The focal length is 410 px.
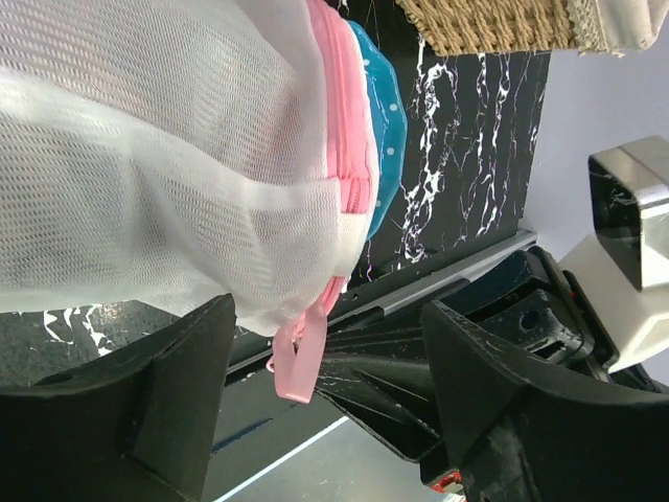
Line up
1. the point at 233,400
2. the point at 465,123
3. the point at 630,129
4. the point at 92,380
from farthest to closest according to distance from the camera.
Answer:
the point at 630,129
the point at 465,123
the point at 233,400
the point at 92,380

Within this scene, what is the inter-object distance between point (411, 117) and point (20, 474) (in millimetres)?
408

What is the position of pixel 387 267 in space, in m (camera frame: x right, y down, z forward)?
(0.057, 0.014, 0.453)

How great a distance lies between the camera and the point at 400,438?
0.617ft

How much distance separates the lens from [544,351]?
143mm

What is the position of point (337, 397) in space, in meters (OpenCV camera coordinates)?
(0.000, 0.067, 0.191)

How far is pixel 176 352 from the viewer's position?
0.299ft

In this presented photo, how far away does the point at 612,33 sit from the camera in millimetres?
276

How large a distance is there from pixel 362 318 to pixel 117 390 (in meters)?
0.39

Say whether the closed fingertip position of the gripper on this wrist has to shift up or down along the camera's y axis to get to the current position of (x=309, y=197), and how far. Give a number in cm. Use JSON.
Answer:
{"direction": "up", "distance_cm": 4.1}

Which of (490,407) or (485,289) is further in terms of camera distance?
(485,289)

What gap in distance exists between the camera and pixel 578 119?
0.58 metres

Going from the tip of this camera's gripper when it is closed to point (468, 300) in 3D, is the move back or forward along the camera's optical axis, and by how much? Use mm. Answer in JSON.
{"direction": "forward", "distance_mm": 28}

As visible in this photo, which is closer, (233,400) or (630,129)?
(233,400)

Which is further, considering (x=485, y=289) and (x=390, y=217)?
(x=390, y=217)

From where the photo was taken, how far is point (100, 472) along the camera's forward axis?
0.06 meters

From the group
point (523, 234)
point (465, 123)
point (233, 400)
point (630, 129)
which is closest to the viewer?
point (233, 400)

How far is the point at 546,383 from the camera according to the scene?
0.08 m

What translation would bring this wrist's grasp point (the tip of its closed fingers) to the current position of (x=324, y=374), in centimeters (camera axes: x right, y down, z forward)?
(-0.3, 3.4, 3.3)

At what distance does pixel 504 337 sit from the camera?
15.2cm

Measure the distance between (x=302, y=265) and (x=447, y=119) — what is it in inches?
13.68

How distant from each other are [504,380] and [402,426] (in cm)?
12.1

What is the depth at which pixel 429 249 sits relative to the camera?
0.50 metres

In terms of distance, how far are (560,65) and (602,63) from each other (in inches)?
1.98

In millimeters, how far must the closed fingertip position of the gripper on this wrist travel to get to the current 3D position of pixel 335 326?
287

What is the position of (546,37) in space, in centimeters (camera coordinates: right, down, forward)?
(16.4, -17.0, 31.5)
